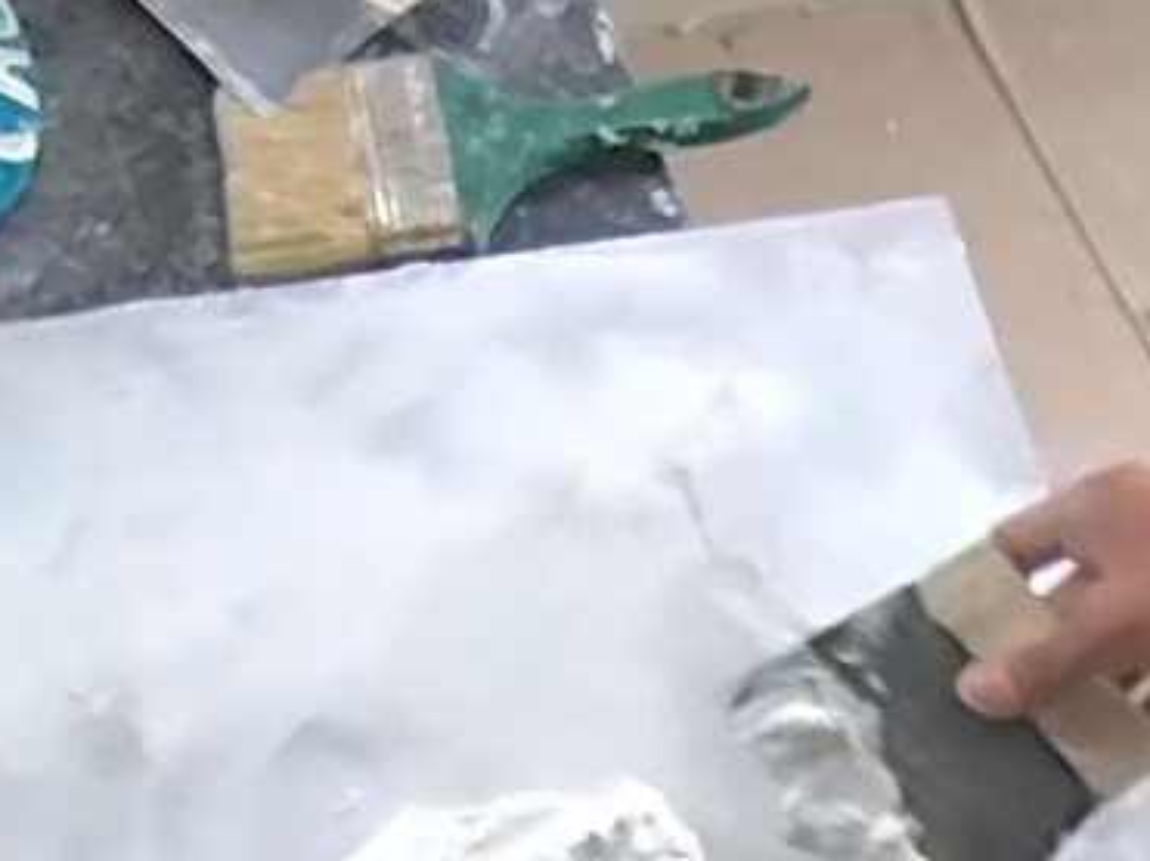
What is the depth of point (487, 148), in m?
0.721
